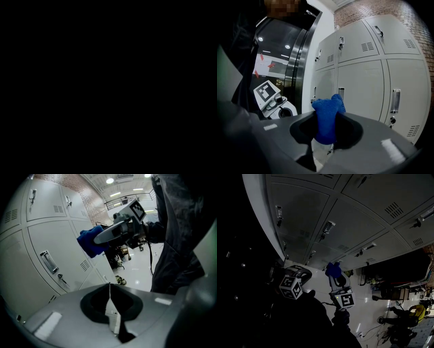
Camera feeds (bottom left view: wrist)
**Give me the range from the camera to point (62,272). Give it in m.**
0.185 m

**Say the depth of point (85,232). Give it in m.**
0.109 m

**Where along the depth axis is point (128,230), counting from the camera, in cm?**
13.0 cm

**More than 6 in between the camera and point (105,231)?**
Nope

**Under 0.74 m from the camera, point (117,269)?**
Nope

